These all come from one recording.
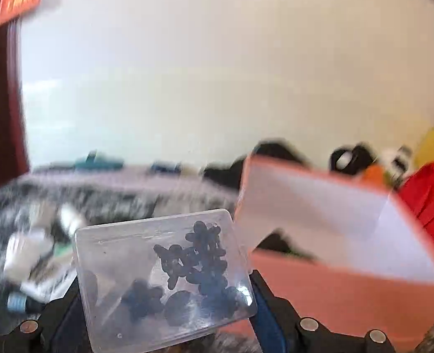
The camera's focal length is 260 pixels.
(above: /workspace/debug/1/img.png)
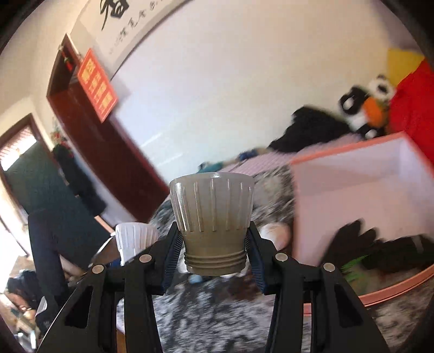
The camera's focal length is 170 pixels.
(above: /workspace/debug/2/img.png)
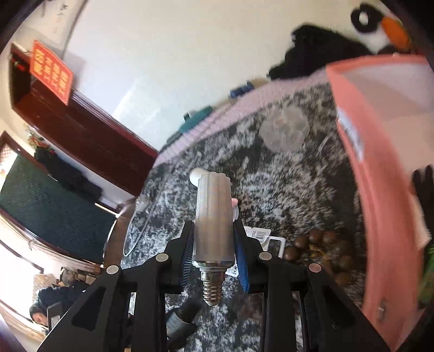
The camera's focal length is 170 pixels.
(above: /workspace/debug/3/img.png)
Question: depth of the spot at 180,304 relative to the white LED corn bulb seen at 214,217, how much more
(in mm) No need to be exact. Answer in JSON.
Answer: {"result_mm": 141}

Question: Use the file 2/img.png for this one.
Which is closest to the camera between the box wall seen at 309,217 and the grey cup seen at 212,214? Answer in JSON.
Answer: {"result": "grey cup"}

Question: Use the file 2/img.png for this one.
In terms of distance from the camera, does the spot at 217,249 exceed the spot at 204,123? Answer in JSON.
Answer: {"result": false}

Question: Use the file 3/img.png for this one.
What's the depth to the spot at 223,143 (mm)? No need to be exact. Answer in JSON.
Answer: {"result_mm": 429}

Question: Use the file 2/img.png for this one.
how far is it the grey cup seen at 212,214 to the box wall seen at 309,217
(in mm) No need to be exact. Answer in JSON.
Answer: {"result_mm": 349}

